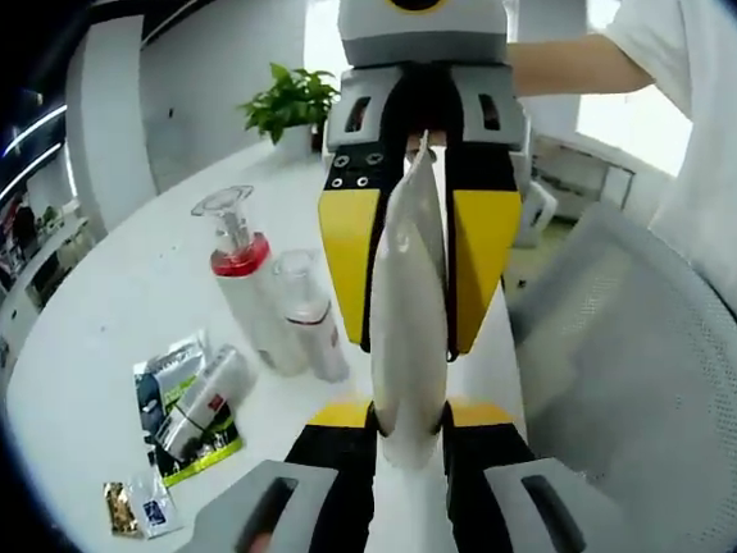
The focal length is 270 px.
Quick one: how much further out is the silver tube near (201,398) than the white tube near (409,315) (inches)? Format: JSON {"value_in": 4.4}
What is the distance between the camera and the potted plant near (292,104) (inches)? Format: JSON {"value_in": 28.5}
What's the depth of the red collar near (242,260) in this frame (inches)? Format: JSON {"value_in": 6.3}
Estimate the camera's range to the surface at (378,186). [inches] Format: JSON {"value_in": 3.3}
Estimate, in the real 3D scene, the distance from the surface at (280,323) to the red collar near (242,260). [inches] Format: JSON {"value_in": 2.3}
